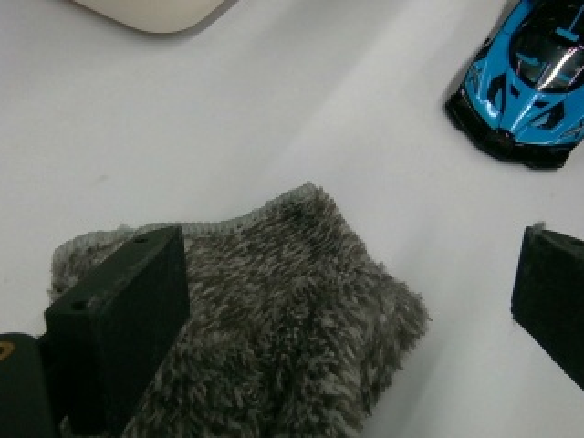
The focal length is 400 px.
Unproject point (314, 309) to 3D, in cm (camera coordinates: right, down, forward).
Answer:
(0.7, 2.6, 11.5)

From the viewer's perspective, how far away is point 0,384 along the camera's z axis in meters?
0.057

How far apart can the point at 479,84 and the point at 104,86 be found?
0.196m

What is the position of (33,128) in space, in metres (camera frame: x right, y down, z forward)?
(-0.127, -0.045, 0.201)

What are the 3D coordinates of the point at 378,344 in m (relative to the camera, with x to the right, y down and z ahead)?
(0.026, 0.038, 0.118)

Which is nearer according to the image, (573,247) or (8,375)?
(8,375)

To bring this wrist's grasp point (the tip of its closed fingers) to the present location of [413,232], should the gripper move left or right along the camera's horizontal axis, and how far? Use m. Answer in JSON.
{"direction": "right", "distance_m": 0.039}

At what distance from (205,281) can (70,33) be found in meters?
0.186

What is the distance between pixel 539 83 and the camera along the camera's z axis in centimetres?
19.2

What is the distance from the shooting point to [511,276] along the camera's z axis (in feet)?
0.557

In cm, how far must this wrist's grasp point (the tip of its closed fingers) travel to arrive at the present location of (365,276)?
1.5

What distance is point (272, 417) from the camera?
104 millimetres

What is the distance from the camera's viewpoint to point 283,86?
21.9 cm

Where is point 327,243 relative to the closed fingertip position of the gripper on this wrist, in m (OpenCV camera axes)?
(-0.002, 0.004, 0.049)

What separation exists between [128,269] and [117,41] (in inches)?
8.06

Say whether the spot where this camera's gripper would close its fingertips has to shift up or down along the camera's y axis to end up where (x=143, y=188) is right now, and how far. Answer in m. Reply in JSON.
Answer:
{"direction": "up", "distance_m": 0.020}

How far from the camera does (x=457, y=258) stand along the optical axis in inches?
6.82

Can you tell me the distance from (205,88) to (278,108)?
0.138 ft

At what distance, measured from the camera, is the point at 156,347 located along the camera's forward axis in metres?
0.082

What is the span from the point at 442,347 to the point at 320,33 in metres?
0.191

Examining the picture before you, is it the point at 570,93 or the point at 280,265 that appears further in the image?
the point at 570,93

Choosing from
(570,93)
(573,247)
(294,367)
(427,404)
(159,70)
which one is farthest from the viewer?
(159,70)

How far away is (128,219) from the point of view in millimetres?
179

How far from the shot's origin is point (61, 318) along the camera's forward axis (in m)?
0.063

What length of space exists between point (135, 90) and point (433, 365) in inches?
7.80

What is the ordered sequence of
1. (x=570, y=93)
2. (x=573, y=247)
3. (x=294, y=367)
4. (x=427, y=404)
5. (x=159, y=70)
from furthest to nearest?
(x=159, y=70) → (x=570, y=93) → (x=427, y=404) → (x=294, y=367) → (x=573, y=247)
